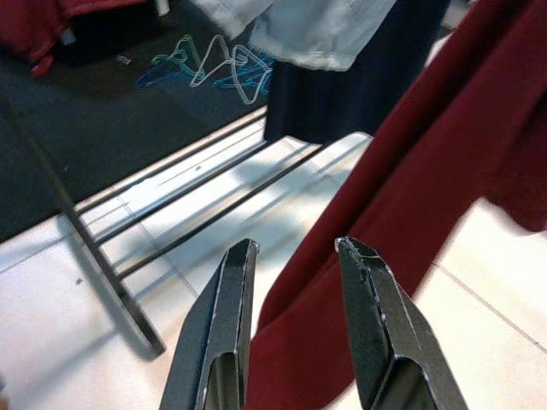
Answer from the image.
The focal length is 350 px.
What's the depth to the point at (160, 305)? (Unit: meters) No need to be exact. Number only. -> 0.79
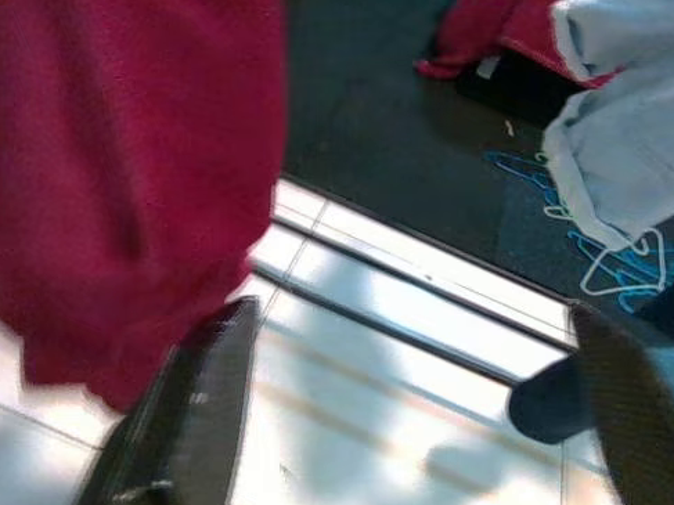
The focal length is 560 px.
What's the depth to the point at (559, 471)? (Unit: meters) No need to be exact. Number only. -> 0.86
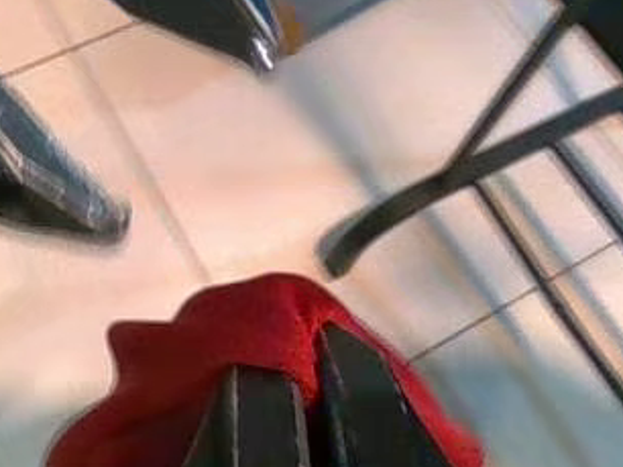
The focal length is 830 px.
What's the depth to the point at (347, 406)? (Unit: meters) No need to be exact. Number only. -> 0.09
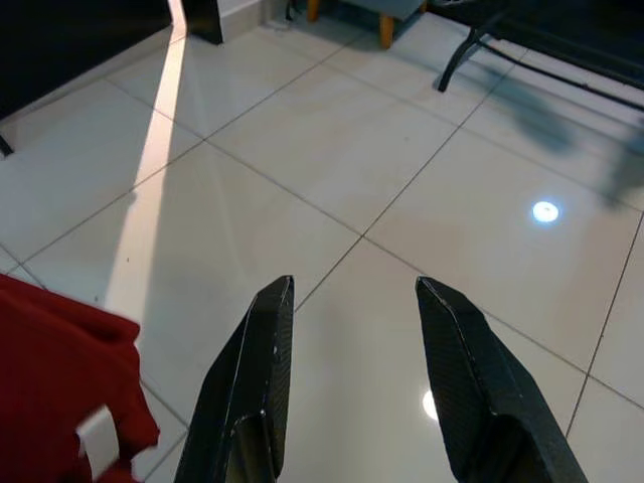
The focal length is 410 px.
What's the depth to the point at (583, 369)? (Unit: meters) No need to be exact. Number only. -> 0.82
